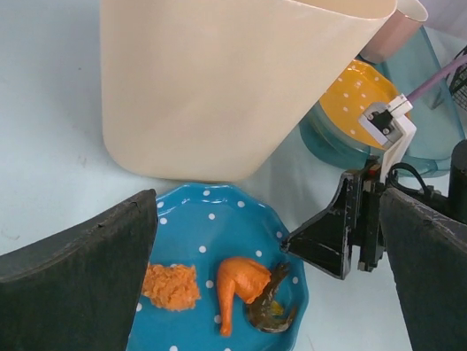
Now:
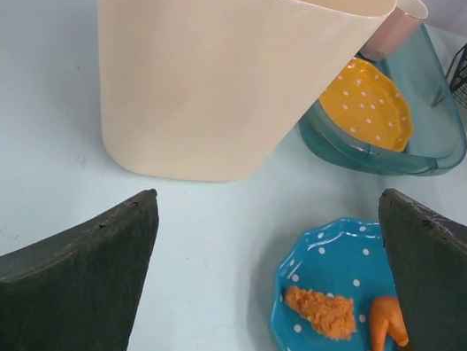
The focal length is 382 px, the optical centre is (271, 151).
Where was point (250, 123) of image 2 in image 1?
[251, 124]
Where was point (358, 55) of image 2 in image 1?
[358, 57]
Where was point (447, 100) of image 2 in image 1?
[447, 102]
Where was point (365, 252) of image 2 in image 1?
hidden
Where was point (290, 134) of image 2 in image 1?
[291, 135]
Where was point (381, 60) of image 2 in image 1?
[381, 62]
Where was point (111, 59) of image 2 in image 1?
[112, 60]
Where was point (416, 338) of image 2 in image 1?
on the gripper
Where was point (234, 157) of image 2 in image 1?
[235, 158]
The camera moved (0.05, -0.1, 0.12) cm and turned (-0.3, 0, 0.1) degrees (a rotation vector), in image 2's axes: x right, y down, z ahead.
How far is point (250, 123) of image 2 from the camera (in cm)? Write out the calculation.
Same point in image 1: (251, 124)
Lens distortion: small
Without the rotation = (251, 124) rotated by (0.3, 0, -0.1) degrees = (251, 122)
Parallax in x = 251 - 250 = 1 px, too small to triangulate
Depth ≈ 33.2 cm
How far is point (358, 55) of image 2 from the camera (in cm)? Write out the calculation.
Same point in image 1: (358, 57)
Lens distortion: small
Without the rotation = (358, 57) rotated by (0.3, 0, -0.1) degrees = (358, 55)
Parallax in x = 358 - 358 = 0 px, too small to triangulate
Depth ≈ 67.6 cm
